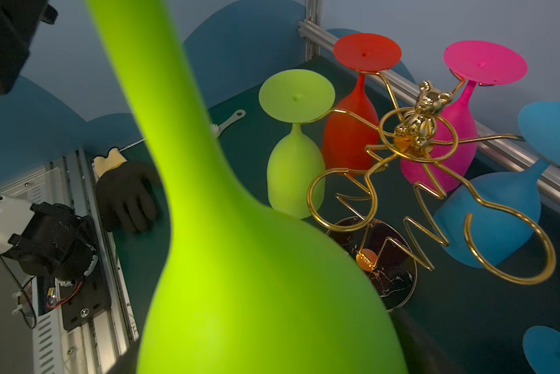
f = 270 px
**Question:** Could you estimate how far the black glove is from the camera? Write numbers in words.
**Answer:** Five hundred sixty-one millimetres

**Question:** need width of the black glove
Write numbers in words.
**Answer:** One hundred twenty-three millimetres

